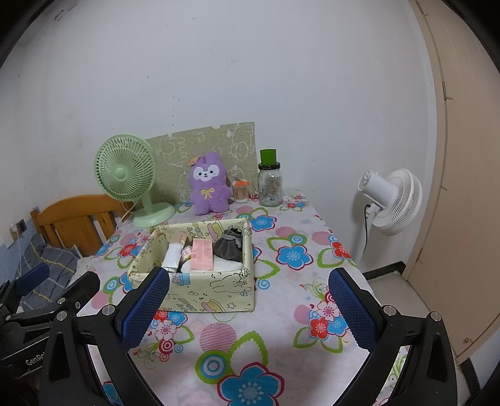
1. Teleop here, how wide is the purple plush toy so I can set the jaws?
Probably around 12.8cm.
2. Estimate the real-world distance between the yellow fabric box seen at (215, 290) and the green desk fan seen at (131, 178).
It's about 42.8cm.
3. Which is farther out, the yellow fabric box or the pink packet?
The pink packet is the more distant one.
4. Work out whether the flower-print table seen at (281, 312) or the grey pouch is the more distant one.
I think the grey pouch.
